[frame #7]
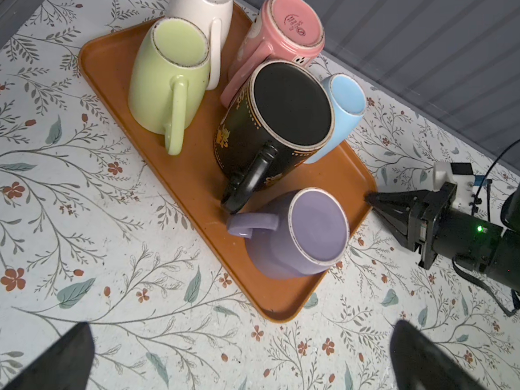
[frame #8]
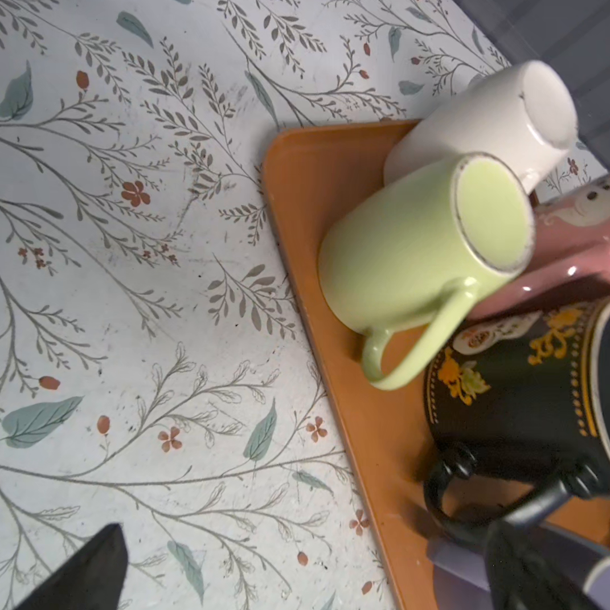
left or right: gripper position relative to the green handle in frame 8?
left

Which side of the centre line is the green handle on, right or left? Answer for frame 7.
left

